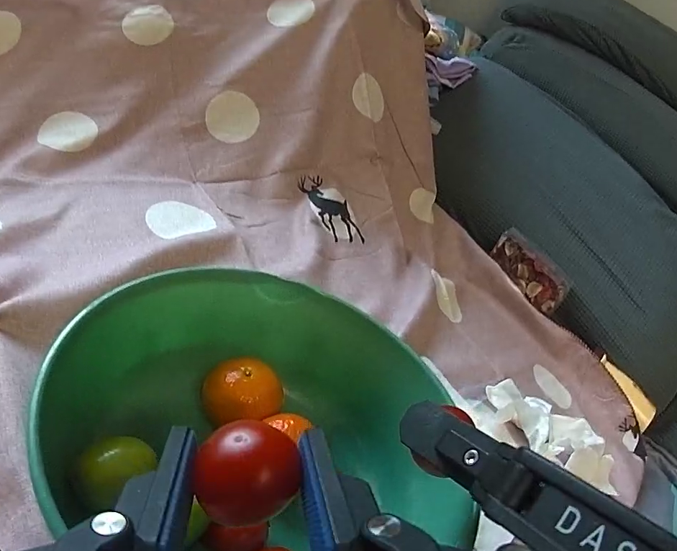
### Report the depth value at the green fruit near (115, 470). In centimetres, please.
16.3 centimetres

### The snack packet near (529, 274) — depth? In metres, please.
0.569 metres

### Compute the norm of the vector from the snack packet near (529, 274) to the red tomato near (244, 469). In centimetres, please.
55.3 centimetres

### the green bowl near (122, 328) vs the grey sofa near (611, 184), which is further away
The grey sofa

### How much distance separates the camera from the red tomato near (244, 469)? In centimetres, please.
10.0 centimetres

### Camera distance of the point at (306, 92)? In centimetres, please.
53.0 centimetres

